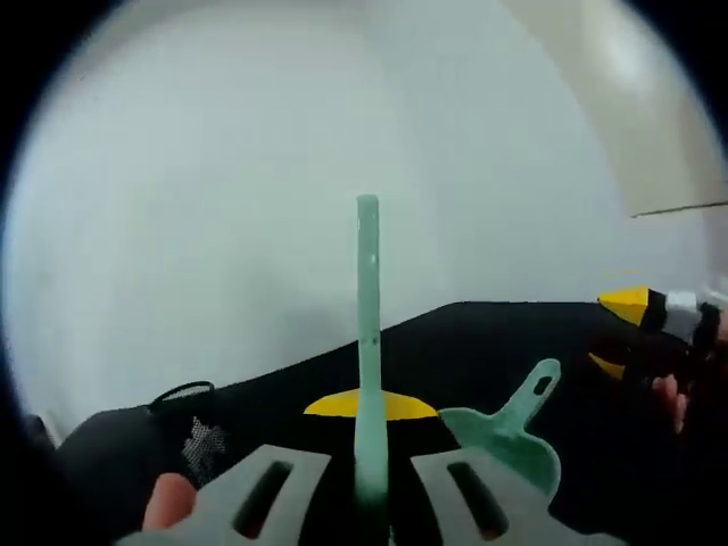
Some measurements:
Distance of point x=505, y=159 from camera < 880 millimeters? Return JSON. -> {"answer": true}
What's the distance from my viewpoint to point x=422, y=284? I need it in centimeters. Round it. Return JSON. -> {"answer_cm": 66}
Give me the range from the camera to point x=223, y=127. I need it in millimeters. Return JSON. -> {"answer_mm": 439}
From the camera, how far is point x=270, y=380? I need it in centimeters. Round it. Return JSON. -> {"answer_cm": 43}
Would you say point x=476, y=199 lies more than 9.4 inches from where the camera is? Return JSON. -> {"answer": true}
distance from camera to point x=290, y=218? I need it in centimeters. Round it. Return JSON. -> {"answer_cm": 52}
